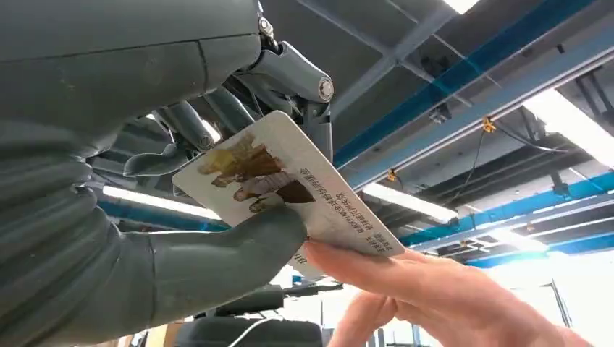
1. At what distance from the camera does pixel (238, 330) appear, in inches?
approx. 18.2 inches
2. how far is it pixel (300, 330) to pixel (238, 330)
Give it in inches.
approx. 4.0 inches
3. What is the depth value of pixel (300, 330), in inches?
approx. 19.7 inches
